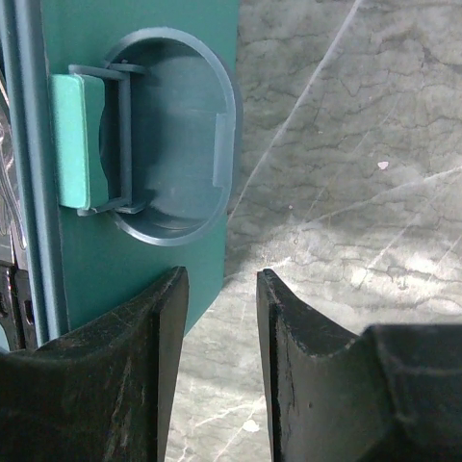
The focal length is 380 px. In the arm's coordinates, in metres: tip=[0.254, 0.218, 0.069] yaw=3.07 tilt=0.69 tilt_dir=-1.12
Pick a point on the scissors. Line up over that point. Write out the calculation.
Scissors: at (7, 305)
Where the gripper would land: (271, 231)
Error right in the image ≈ -0.061 m
Error up in the image ≈ -0.003 m
Image right, in the arm's axes = (cos(yaw), sin(yaw)) = (cos(3.07), sin(3.07)) = (-0.997, 0.072)
Image up, in the arm's axes = (-sin(yaw), cos(yaw)) = (-0.072, -0.997)
Move = error right * image right + error up * image up = -0.061 * (-0.997, 0.072) + (-0.003) * (-0.072, -0.997) = (0.061, -0.001) m
Target = tip + move = (0.254, 0.218) + (0.061, -0.001) = (0.315, 0.217) m
Distance to move = sqrt(0.061^2 + (-0.001)^2) = 0.061 m
Lined up already (within 0.02 m)? 0.061 >= 0.02, so no
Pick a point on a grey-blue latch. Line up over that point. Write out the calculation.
Grey-blue latch: at (166, 137)
Where the gripper would land: (271, 231)
Error right in the image ≈ -0.015 m
Error up in the image ≈ 0.052 m
Image right, in the arm's axes = (cos(yaw), sin(yaw)) = (cos(3.07), sin(3.07)) = (-0.997, 0.072)
Image up, in the arm's axes = (-sin(yaw), cos(yaw)) = (-0.072, -0.997)
Move = error right * image right + error up * image up = -0.015 * (-0.997, 0.072) + 0.052 * (-0.072, -0.997) = (0.011, -0.053) m
Target = tip + move = (0.254, 0.218) + (0.011, -0.053) = (0.265, 0.165) m
Distance to move = sqrt(0.011^2 + (-0.053)^2) = 0.054 m
Lined up already (within 0.02 m)? 0.054 >= 0.02, so no
